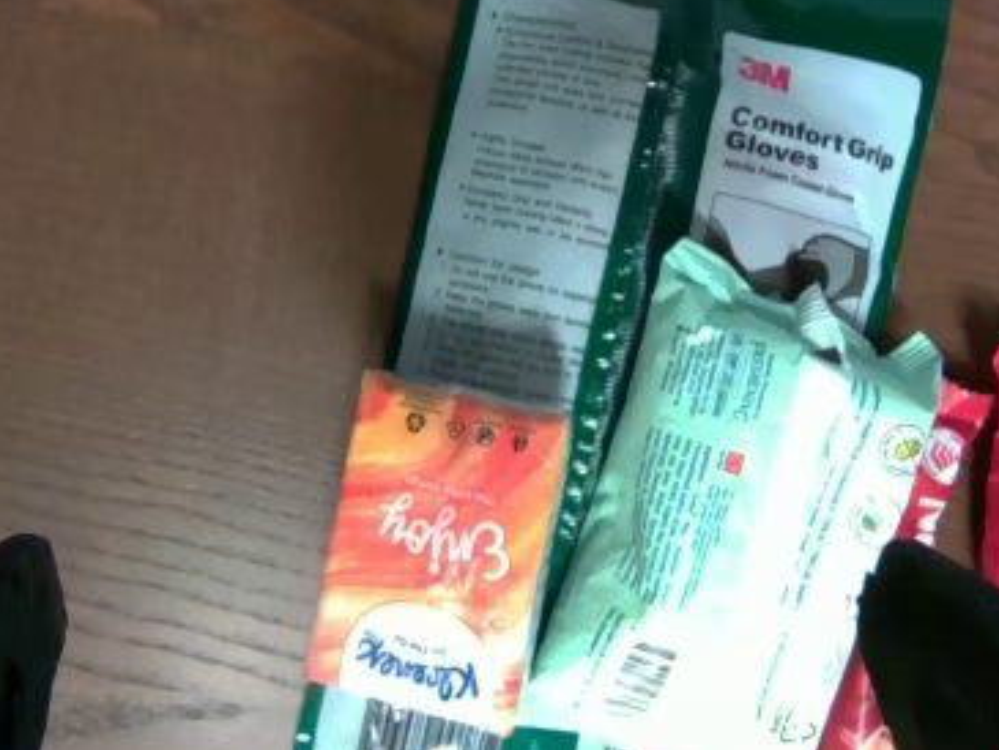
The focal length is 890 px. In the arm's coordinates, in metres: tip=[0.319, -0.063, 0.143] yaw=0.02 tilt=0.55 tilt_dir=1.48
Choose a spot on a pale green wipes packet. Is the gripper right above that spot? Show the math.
Pale green wipes packet: pixel (773, 422)
Spot straight below the gripper: (416, 466)
Offset right in the image ≈ 0.084 m
Offset up in the image ≈ 0.010 m
Image right, in the arm's axes = (cos(yaw), sin(yaw)) = (cos(0.02), sin(0.02)) = (1.000, 0.020)
Image up, in the arm's axes = (-sin(yaw), cos(yaw)) = (-0.020, 1.000)
Move = offset right × image right + offset up × image up = 0.084 × (1.000, 0.020) + 0.010 × (-0.020, 1.000) = (0.084, 0.012) m
Target = tip + move = (0.319, -0.063) + (0.084, 0.012) = (0.403, -0.051) m
Length of the move = √(0.084² + 0.012²) = 0.085 m
Lined up (within 0.02 m)? 0.085 ≥ 0.02, so no
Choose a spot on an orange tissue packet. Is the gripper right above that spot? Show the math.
Orange tissue packet: pixel (444, 518)
Spot straight below the gripper: (416, 466)
Offset right in the image ≈ 0.007 m
Offset up in the image ≈ -0.011 m
Image right, in the arm's axes = (cos(yaw), sin(yaw)) = (cos(0.02), sin(0.02)) = (1.000, 0.020)
Image up, in the arm's axes = (-sin(yaw), cos(yaw)) = (-0.020, 1.000)
Move = offset right × image right + offset up × image up = 0.007 × (1.000, 0.020) + (-0.011) × (-0.020, 1.000) = (0.007, -0.011) m
Target = tip + move = (0.319, -0.063) + (0.007, -0.011) = (0.326, -0.074) m
Length of the move = √(0.007² + (-0.011)²) = 0.013 m
Lined up (within 0.02 m)? 0.013 < 0.02, so yes
